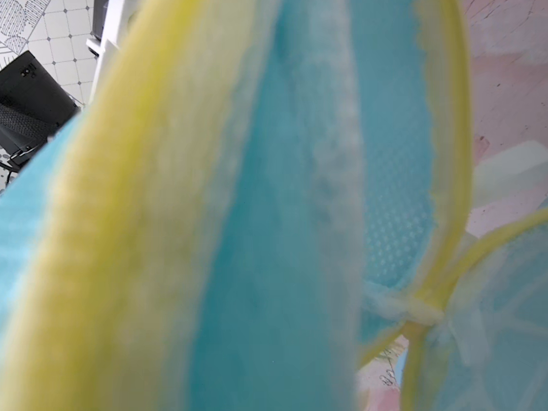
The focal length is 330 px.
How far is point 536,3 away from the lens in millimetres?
562

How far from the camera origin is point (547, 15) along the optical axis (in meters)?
0.536

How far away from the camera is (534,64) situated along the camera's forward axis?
510 mm

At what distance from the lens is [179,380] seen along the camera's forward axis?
0.048m

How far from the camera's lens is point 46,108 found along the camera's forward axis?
0.220 meters

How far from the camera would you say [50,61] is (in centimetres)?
53.3

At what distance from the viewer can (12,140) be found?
8.65 inches
